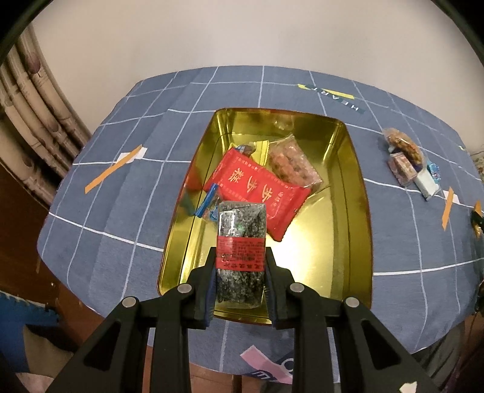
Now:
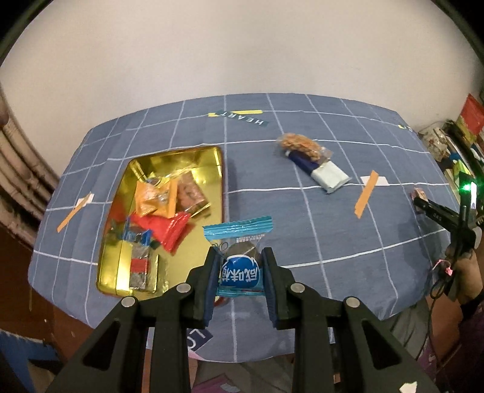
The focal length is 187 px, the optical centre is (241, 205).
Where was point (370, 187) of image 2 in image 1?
[449, 203]
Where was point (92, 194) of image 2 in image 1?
[144, 148]
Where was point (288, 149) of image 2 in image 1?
[393, 145]
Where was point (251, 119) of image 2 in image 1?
[346, 102]
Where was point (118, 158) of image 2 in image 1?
[184, 111]
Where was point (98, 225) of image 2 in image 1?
[151, 190]
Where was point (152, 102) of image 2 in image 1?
[224, 61]
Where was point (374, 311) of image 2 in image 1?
[443, 324]
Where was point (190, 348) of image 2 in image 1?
[288, 371]
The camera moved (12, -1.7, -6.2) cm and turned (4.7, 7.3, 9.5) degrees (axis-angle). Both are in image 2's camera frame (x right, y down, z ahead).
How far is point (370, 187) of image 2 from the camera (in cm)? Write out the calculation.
Same point in image 1: (449, 203)
Lens distortion: too large to triangulate
Depth by eye ≈ 29.1 cm
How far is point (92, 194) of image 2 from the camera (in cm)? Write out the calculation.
Same point in image 1: (144, 148)
Lens distortion: too large to triangulate
Depth by eye ≈ 30.6 cm
